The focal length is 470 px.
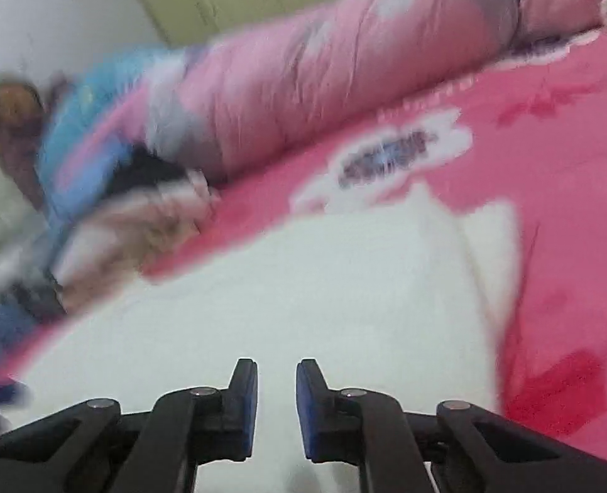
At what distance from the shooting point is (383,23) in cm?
69.1

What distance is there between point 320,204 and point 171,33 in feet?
7.333

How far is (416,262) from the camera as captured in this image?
0.256m

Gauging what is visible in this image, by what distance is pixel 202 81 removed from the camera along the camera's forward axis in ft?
2.622

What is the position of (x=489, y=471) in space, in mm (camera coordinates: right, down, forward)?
(29, 33, 61)

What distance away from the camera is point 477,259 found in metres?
0.249

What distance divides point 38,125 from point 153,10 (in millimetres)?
1347

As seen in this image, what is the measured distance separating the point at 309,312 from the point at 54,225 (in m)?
0.596

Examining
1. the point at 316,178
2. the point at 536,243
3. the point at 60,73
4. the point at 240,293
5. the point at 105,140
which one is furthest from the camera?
the point at 60,73

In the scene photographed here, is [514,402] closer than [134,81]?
Yes

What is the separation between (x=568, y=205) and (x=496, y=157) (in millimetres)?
147

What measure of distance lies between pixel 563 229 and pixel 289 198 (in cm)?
40.5

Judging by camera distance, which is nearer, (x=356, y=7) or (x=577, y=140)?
(x=577, y=140)

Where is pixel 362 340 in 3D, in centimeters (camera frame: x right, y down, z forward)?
(2.8, 4.5, 22.1)

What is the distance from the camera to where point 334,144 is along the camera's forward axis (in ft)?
2.378

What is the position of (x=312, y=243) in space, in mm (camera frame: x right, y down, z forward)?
(7, -2, 360)

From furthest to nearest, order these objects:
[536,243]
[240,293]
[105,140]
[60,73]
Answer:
[60,73] → [105,140] → [240,293] → [536,243]

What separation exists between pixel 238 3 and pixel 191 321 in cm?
222.0

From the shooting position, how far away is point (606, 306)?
0.193 meters

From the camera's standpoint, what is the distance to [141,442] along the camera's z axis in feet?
0.228

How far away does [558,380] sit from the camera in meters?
0.173

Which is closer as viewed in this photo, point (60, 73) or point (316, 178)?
point (316, 178)

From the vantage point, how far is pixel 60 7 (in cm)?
181.5
